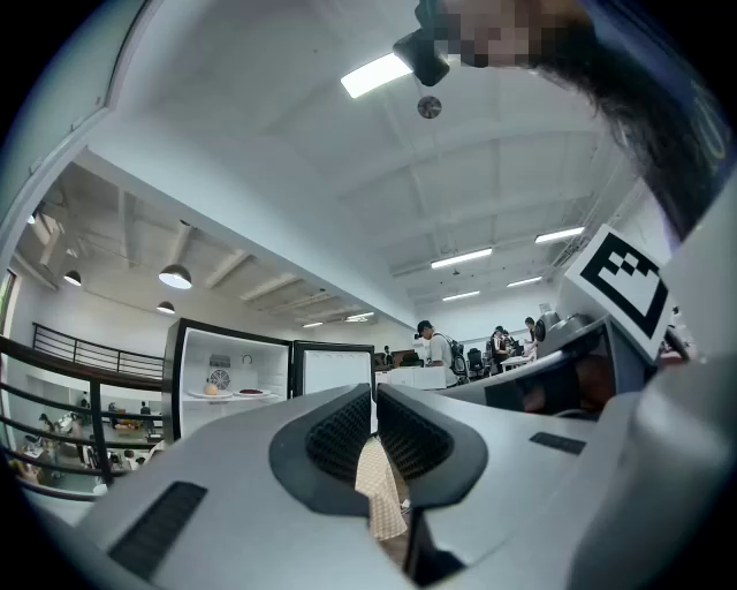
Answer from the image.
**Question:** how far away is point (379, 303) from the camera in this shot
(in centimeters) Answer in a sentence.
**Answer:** The image puts point (379, 303) at a depth of 368 centimeters.

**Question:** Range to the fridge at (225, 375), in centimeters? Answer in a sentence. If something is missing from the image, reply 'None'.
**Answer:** The distance from the camera to the fridge at (225, 375) comes out to 54 centimeters.

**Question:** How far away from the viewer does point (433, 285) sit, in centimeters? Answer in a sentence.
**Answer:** The z-distance from the camera to point (433, 285) is 548 centimeters.

